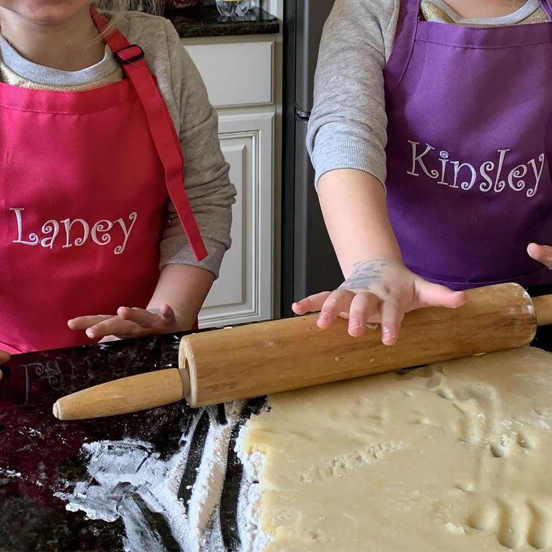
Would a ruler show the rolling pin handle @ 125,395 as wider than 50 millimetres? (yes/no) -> no
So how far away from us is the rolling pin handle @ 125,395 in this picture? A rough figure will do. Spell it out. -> seven hundred seventy-nine millimetres
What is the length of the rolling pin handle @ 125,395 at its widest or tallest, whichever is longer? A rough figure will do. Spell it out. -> ninety-five millimetres
